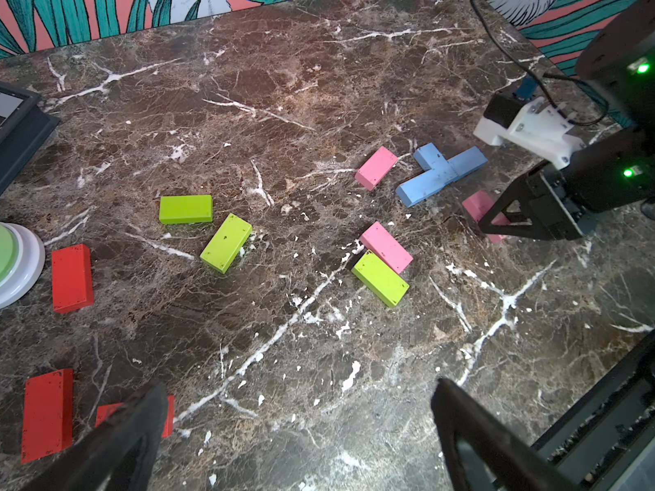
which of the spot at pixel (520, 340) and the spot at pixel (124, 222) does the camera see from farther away the spot at pixel (520, 340)
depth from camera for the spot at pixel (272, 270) 31.6cm
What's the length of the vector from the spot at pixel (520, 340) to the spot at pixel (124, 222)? 48.0cm
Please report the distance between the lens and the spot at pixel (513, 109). 28.9cm
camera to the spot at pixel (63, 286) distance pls 24.9cm
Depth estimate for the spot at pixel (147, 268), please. 28.5cm
